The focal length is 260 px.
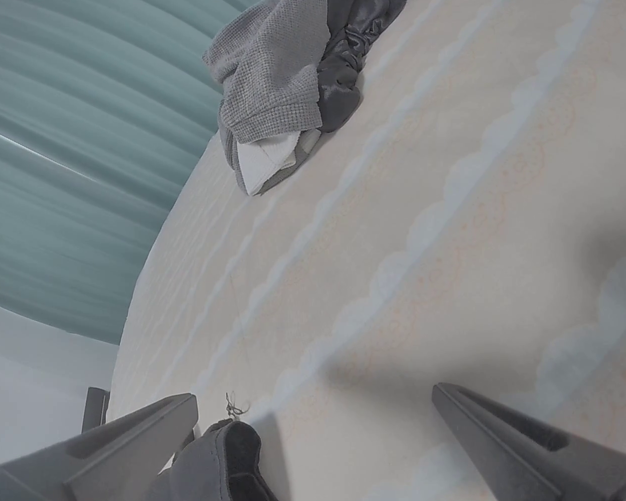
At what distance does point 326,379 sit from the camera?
0.119m

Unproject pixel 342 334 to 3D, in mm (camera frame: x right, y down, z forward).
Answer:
(15, 41, 124)

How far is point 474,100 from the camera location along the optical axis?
0.115m

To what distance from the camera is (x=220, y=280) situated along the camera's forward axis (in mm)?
272

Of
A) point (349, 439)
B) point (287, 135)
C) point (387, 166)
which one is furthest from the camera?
point (287, 135)

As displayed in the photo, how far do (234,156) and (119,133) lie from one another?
1.402 metres

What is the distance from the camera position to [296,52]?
200mm

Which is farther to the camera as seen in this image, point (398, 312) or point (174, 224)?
point (174, 224)

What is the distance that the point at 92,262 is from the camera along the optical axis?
5.052ft

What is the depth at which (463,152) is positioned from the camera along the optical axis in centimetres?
11.1

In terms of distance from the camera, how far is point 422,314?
0.322 ft

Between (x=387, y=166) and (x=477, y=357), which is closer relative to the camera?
(x=477, y=357)

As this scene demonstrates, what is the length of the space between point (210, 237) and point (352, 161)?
269 mm

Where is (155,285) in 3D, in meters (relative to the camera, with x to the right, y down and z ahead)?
(-0.451, 0.096, 0.663)

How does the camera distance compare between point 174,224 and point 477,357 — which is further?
point 174,224

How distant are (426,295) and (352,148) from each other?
12.4cm

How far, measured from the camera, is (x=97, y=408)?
1559mm

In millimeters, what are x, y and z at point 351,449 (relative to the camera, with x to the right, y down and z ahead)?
(17, 86, 93)

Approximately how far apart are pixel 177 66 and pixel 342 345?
1543 mm

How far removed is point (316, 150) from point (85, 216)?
1863mm

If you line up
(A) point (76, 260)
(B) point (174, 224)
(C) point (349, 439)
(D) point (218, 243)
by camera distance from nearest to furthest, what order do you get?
(C) point (349, 439)
(D) point (218, 243)
(B) point (174, 224)
(A) point (76, 260)

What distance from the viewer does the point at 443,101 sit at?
0.132 meters

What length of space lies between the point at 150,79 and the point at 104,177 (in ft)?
2.092
